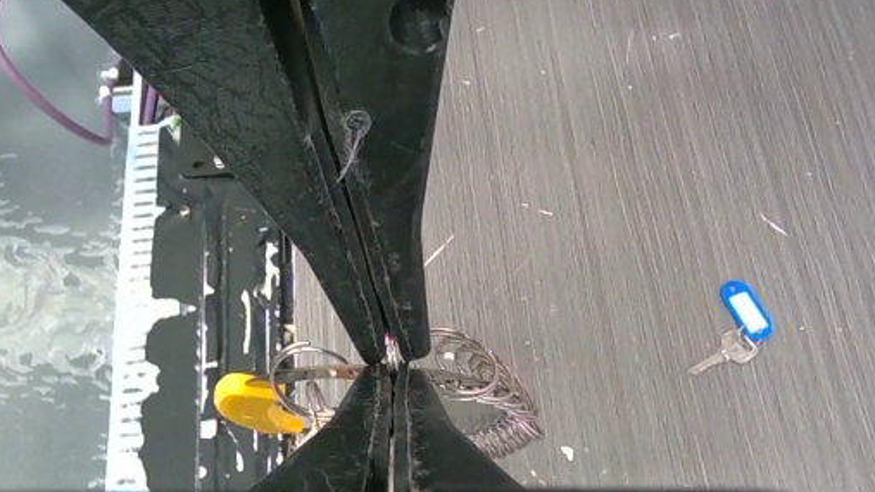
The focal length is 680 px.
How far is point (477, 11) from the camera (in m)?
0.596
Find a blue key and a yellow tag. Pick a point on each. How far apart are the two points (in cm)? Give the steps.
Blue key: at (751, 318), depth ≈ 49.0 cm
Yellow tag: at (245, 401), depth ≈ 18.9 cm
Offset across the image ≈ 29.8 cm
Depth offset = 49.0 − 18.9 = 30.1 cm
Total distance = √(offset across the image² + depth offset²) = √(29.8² + 30.1²) = 42.4 cm
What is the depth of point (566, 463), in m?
0.470
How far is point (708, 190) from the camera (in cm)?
53.0
